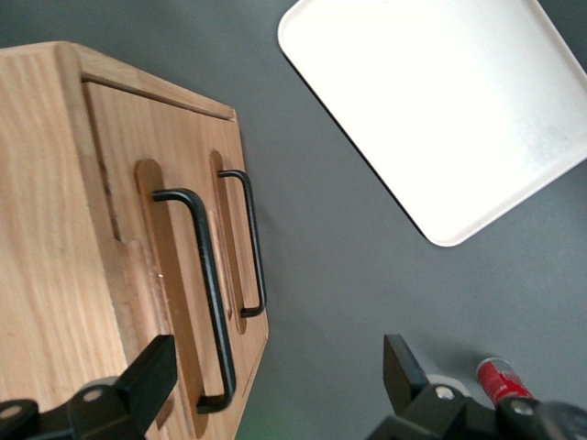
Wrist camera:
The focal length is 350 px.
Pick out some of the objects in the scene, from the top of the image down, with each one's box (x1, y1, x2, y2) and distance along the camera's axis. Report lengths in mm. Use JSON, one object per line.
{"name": "white tray", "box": [279, 0, 587, 246], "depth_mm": 462}
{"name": "wooden cabinet", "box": [0, 42, 268, 439], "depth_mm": 207}
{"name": "red can", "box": [477, 358, 534, 406], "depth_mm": 500}

